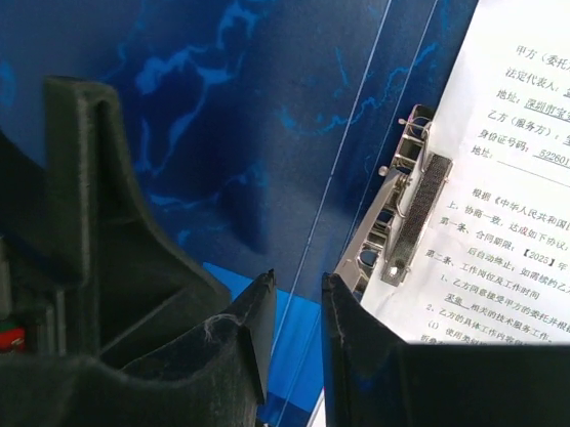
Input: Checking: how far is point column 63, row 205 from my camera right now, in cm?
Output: 12.1 cm
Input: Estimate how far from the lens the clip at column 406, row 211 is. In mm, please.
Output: 211 mm
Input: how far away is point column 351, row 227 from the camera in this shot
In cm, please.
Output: 22.5 cm
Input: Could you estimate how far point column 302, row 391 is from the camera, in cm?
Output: 26.3 cm
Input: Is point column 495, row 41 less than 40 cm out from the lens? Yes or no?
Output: Yes
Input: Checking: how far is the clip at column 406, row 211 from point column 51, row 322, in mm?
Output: 153 mm
